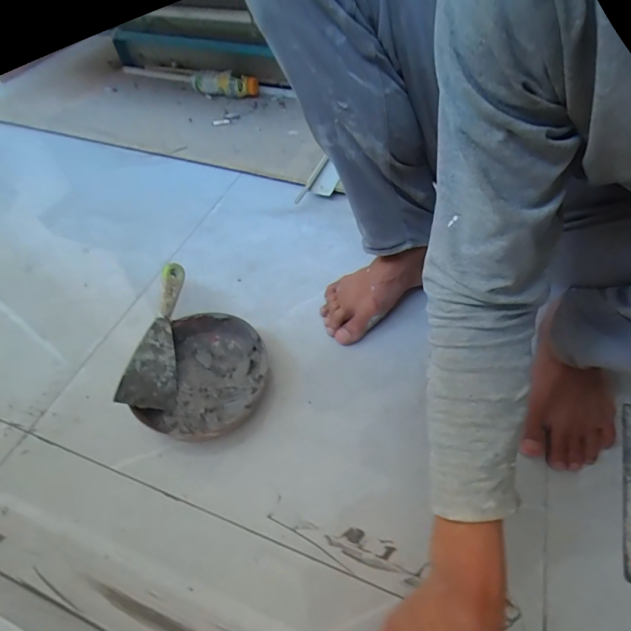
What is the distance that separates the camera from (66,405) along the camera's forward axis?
48.8 centimetres

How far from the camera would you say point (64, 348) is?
539mm

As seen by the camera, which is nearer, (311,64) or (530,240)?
(530,240)

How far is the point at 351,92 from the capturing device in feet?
1.08

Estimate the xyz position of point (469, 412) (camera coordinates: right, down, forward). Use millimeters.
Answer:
(127, 80, 309)

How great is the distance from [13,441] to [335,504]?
40.6 cm

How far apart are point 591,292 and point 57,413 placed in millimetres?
665

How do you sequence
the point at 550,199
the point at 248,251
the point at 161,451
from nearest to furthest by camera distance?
the point at 550,199 → the point at 161,451 → the point at 248,251

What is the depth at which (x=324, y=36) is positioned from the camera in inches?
11.72

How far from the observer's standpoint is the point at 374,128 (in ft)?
1.16

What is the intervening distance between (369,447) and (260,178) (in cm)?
56.7

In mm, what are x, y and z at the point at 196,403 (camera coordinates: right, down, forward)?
(-151, 112, 474)

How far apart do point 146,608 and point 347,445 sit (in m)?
0.25

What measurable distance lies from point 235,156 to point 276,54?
507mm

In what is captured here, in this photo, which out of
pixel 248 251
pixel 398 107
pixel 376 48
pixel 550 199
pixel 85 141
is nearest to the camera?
pixel 550 199

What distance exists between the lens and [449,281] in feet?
1.05

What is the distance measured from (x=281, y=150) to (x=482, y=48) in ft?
2.21

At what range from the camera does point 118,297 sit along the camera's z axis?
23.80 inches

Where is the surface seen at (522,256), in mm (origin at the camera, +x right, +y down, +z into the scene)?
(152, -43, 273)

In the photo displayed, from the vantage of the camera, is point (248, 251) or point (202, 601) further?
point (248, 251)

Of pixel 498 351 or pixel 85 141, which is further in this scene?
pixel 85 141

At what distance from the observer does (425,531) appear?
388 mm

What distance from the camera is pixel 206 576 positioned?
374 mm
